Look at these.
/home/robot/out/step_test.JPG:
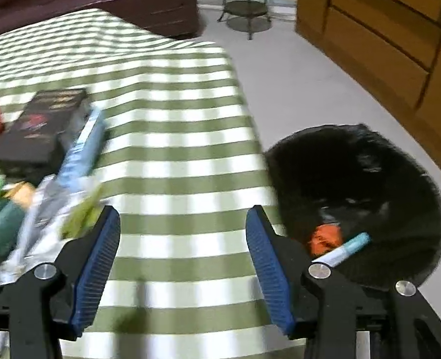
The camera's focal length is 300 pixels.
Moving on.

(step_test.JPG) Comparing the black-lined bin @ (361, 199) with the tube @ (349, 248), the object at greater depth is the black-lined bin.
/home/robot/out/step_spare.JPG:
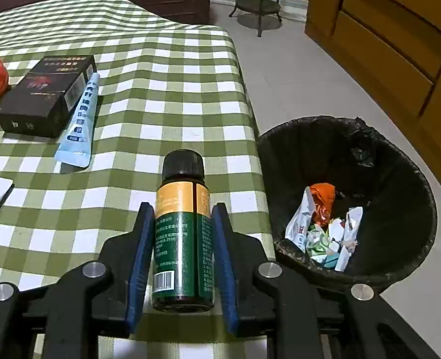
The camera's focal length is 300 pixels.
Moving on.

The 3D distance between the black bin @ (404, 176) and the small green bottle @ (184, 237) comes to 317mm.
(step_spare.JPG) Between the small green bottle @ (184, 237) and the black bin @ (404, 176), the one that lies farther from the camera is the black bin.
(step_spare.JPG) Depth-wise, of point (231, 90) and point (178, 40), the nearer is point (231, 90).
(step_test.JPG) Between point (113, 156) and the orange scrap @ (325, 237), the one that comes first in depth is point (113, 156).
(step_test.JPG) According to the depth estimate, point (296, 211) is 382mm from the camera.
